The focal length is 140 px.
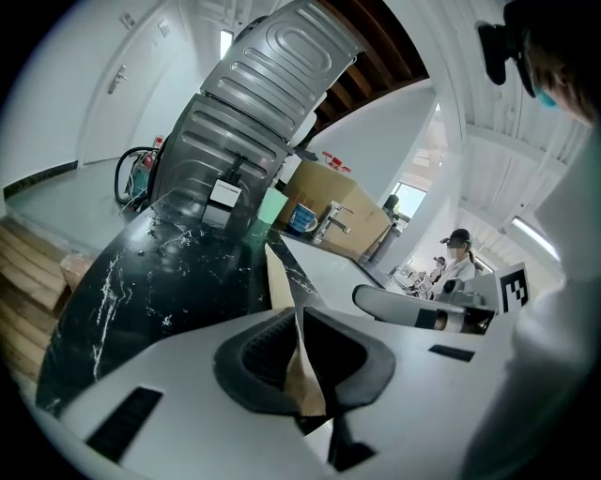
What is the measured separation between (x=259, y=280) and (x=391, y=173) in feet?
4.08

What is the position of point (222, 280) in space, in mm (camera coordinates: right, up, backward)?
(-87, -45, -141)

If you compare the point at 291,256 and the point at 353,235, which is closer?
the point at 291,256

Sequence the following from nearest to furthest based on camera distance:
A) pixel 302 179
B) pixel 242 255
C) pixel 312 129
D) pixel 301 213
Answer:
1. pixel 242 255
2. pixel 301 213
3. pixel 302 179
4. pixel 312 129

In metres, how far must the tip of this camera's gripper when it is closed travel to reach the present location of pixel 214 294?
0.09

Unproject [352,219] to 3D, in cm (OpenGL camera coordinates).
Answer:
(25.6, 9.9, -67.4)

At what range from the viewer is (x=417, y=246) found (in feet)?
4.49

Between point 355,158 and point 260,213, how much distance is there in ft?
4.29

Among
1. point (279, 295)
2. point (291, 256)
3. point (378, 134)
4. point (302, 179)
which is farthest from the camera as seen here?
point (378, 134)

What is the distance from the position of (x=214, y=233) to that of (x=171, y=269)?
0.11 m

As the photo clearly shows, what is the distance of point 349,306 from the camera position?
0.25 metres

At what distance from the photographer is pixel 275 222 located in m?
0.46

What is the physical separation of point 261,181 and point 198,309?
648 mm

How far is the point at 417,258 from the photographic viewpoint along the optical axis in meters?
3.96

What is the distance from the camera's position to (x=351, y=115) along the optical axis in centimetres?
140.6

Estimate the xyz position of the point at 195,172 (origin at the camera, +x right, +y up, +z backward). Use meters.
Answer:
(-0.446, 0.289, -0.486)

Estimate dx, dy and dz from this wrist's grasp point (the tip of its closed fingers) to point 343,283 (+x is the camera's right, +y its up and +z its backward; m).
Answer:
(0.099, -0.058, -0.230)

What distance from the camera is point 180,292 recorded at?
9.9 cm

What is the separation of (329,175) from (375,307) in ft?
2.23

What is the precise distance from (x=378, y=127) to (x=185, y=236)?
68.34 inches

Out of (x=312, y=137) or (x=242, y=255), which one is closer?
(x=242, y=255)

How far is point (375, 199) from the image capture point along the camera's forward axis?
3.382 feet

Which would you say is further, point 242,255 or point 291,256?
point 291,256

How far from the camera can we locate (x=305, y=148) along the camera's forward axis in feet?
6.96

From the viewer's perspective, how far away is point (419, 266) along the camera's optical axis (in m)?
3.86

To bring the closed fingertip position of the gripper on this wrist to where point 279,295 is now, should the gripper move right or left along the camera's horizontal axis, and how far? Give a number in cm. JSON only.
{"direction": "left", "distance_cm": 3.4}

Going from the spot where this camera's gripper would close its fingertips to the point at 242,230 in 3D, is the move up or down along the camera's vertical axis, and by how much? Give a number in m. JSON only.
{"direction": "up", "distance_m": 0.073}
